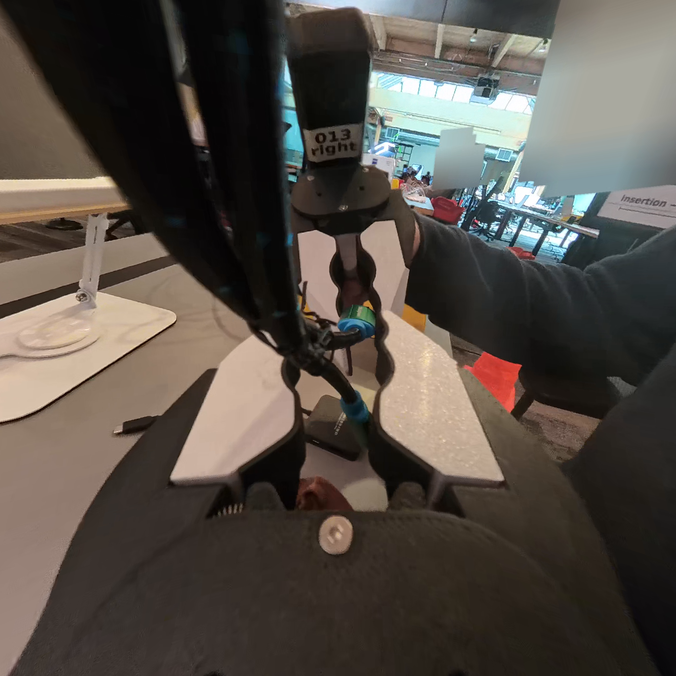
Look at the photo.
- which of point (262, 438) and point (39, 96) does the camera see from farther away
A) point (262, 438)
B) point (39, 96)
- B)
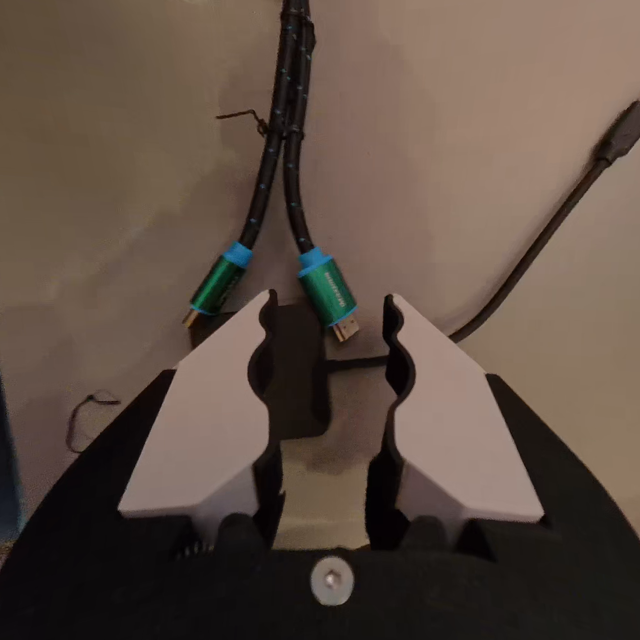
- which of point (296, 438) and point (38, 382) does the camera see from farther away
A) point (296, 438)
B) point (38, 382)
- B)
